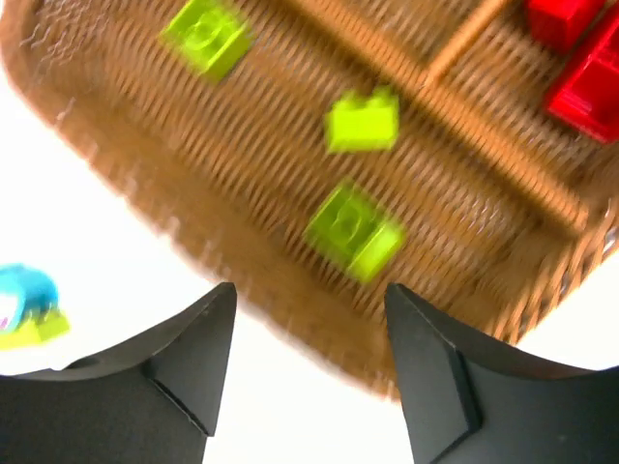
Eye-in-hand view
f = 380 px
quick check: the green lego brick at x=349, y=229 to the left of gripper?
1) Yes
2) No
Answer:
2) No
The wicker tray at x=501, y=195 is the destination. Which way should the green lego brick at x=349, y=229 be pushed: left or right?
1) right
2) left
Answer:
1) right
